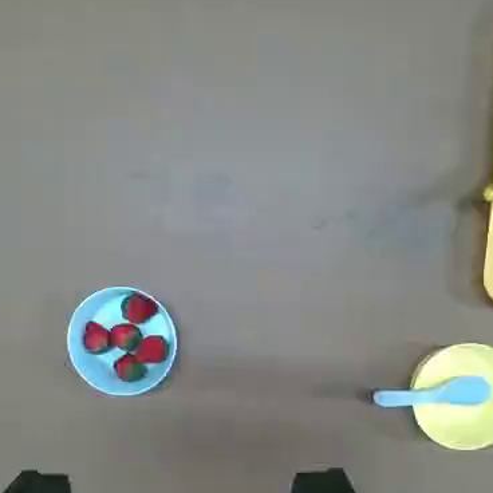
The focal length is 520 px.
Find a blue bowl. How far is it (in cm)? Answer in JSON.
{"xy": [102, 306], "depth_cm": 58.6}
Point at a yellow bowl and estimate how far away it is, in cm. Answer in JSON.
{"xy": [457, 426], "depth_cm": 58.8}
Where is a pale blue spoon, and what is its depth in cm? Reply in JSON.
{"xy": [460, 391], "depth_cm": 57.8}
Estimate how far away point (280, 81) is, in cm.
57.1
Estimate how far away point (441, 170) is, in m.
0.577
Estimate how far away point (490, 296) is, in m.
0.591
